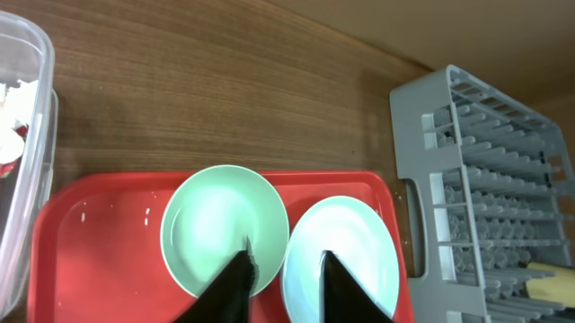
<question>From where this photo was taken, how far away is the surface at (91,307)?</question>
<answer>23.0 cm.</answer>
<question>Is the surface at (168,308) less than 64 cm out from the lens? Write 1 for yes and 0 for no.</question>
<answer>1</answer>
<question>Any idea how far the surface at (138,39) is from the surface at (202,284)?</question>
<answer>25.7 cm.</answer>
